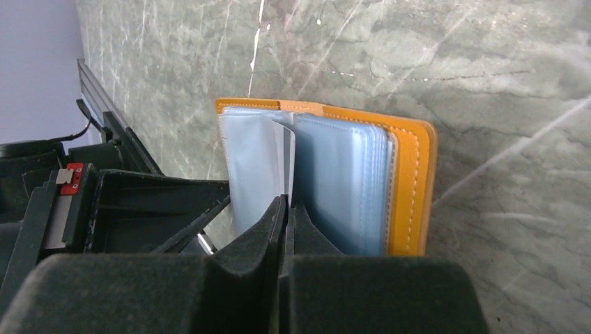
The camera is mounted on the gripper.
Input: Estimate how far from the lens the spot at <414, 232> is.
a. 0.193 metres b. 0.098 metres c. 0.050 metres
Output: b. 0.098 metres
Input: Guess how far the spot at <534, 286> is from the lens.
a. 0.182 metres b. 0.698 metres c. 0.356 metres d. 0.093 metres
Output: d. 0.093 metres
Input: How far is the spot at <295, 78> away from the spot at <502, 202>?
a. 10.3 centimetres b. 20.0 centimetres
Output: a. 10.3 centimetres
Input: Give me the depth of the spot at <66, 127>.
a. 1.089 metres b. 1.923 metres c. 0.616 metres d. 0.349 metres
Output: c. 0.616 metres
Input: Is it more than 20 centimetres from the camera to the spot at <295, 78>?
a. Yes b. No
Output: b. No
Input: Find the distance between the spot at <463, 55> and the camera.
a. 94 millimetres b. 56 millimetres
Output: a. 94 millimetres
